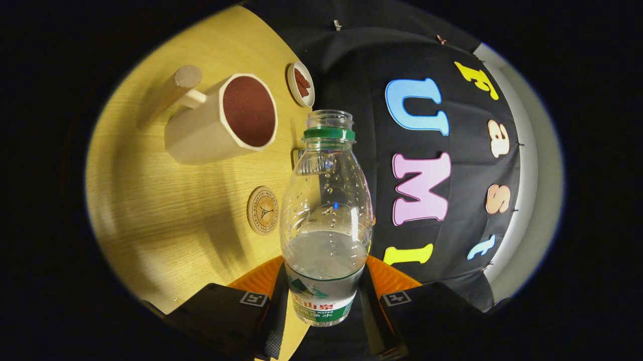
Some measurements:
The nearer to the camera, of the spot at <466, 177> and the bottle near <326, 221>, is the bottle near <326, 221>.
